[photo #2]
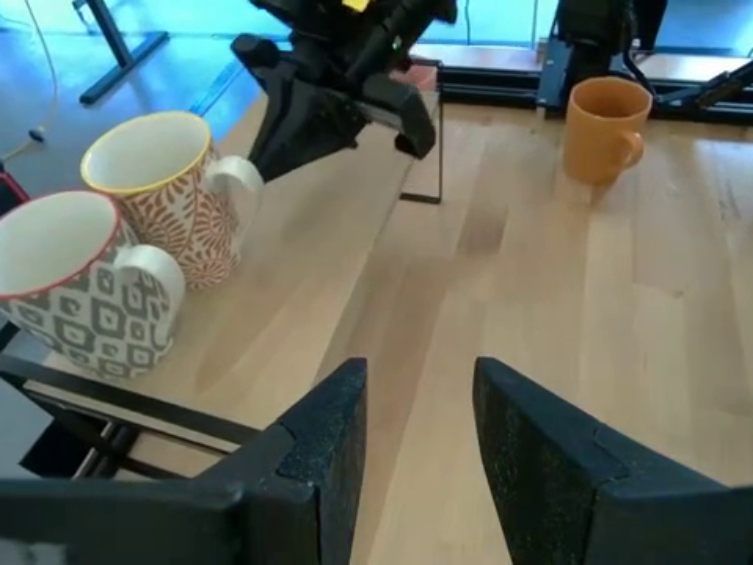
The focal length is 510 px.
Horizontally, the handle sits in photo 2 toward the left.
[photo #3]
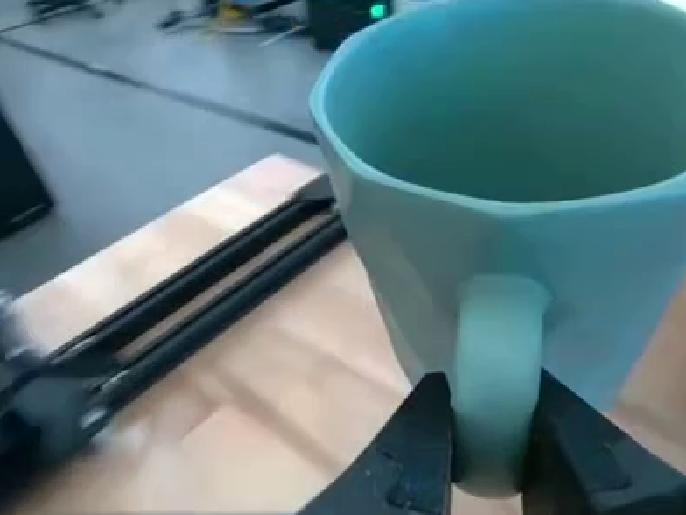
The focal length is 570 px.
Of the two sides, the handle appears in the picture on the right.
